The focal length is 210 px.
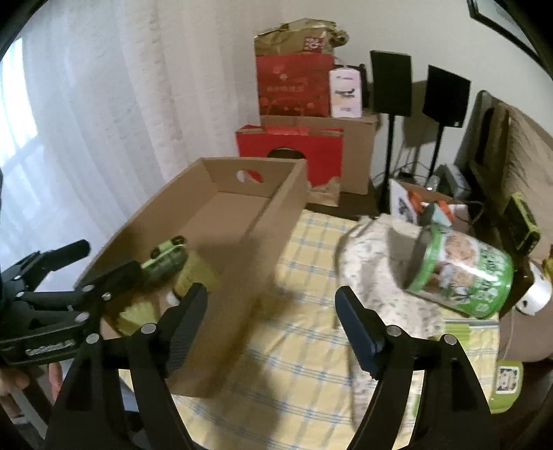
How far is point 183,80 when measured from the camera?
0.32m

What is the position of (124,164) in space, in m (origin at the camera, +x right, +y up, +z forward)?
(-0.299, 0.131, 0.340)

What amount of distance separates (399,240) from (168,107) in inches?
18.39

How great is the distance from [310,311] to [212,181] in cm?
34.4

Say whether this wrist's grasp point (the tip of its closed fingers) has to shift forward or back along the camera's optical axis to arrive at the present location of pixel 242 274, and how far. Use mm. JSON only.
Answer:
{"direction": "forward", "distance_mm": 71}

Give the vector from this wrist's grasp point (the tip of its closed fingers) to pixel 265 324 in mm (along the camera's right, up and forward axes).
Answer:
(-9, -81, 116)

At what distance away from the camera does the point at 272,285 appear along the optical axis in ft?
0.94

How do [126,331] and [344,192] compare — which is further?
[344,192]

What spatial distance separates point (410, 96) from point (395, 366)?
29.13 inches

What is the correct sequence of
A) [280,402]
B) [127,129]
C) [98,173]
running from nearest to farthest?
1. [280,402]
2. [127,129]
3. [98,173]

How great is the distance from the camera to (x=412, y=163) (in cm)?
85.8

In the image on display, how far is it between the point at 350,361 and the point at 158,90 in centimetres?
49.8

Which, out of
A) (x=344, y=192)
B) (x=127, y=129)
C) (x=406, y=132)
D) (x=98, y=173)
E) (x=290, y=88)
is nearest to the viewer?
(x=127, y=129)

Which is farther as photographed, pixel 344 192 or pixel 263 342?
pixel 344 192

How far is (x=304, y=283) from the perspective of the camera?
0.931ft

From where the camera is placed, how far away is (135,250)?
1.000ft

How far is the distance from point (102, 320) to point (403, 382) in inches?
10.51

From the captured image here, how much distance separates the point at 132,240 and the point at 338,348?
1.124 ft

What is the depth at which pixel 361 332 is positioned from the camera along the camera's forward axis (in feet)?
0.25

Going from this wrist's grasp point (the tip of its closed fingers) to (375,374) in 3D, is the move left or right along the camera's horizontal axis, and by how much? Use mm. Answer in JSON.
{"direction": "right", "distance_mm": 37}

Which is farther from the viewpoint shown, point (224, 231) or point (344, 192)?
point (344, 192)

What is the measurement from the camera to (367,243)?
28.0 centimetres

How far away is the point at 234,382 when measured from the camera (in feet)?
0.63

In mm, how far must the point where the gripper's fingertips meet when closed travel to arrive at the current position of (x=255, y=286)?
121

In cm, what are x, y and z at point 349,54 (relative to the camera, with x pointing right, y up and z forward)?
(32.9, 74.0, 62.3)

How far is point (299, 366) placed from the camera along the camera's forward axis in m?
0.20

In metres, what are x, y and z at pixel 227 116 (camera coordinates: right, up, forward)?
(-0.107, 0.272, 0.453)
